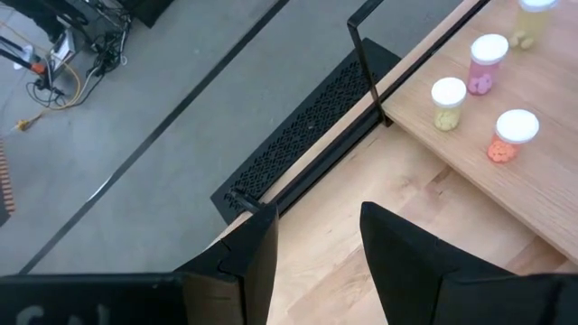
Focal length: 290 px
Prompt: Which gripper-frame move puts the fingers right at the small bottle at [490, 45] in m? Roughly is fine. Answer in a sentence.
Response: The move is 0.16 metres right, 0.07 metres up and 0.17 metres forward.

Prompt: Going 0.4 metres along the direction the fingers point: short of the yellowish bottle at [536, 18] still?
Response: No.

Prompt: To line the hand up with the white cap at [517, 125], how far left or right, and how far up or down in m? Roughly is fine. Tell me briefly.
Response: Just 0.16 metres right and 0.01 metres up.

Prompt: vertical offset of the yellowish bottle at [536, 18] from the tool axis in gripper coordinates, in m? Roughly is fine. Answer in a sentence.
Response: The gripper's vertical error to the yellowish bottle at [536, 18], expressed in its own frame, is 0.09 metres up.

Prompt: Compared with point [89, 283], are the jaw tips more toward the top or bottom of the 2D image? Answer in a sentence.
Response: The jaw tips are closer to the top edge than point [89, 283].

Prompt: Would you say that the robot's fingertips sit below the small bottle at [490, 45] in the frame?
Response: Yes.

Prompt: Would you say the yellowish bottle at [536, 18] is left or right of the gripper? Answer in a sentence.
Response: That's right.

